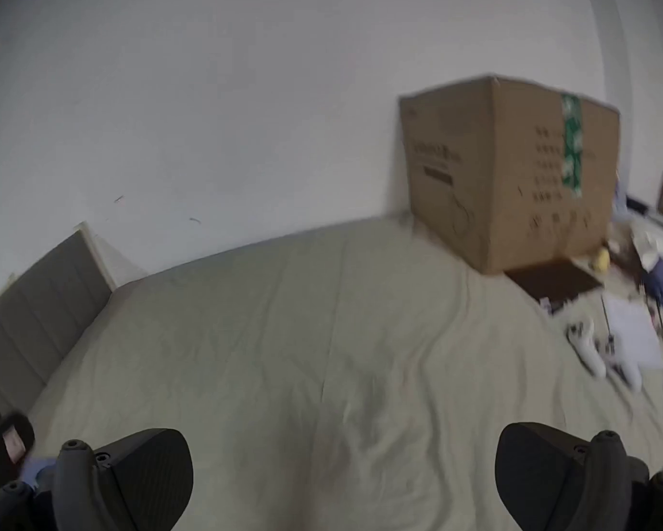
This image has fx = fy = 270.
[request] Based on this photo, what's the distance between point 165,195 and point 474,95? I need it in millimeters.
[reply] 1145 mm
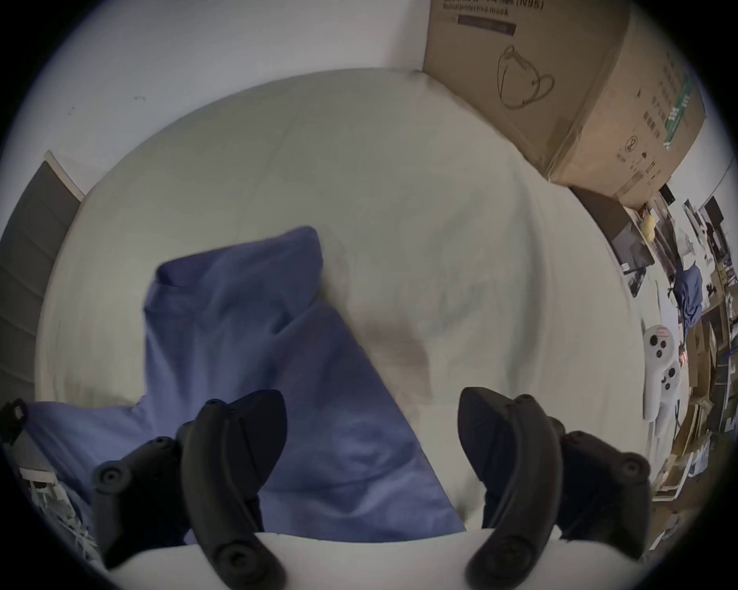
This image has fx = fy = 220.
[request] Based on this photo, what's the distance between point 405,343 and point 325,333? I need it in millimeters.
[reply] 50 mm
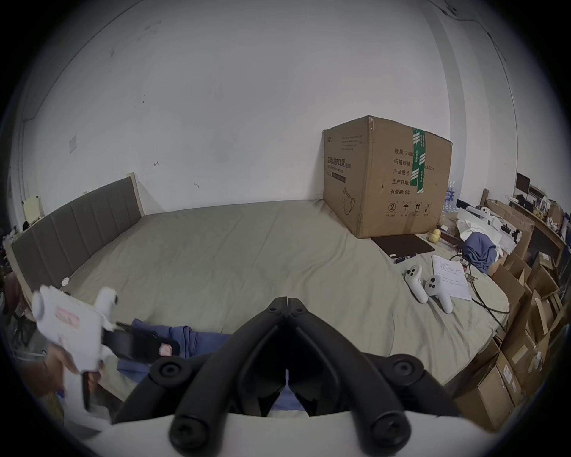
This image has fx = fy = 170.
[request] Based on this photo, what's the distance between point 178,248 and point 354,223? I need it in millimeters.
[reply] 772 mm
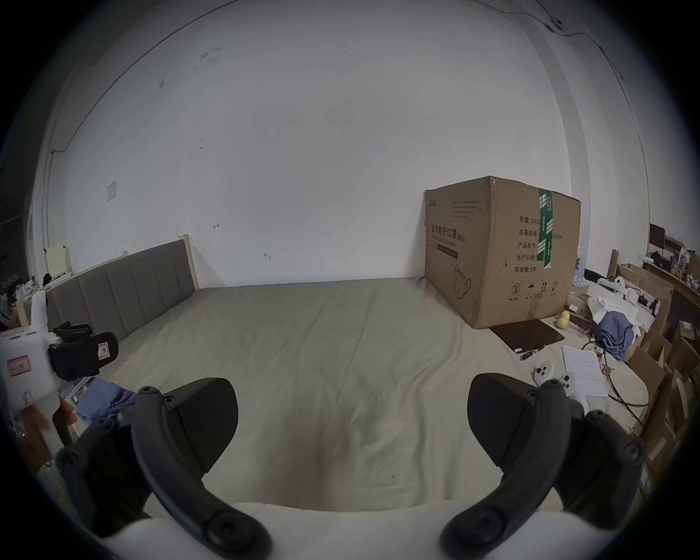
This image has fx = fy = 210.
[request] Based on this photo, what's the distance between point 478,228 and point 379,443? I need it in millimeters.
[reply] 642 mm
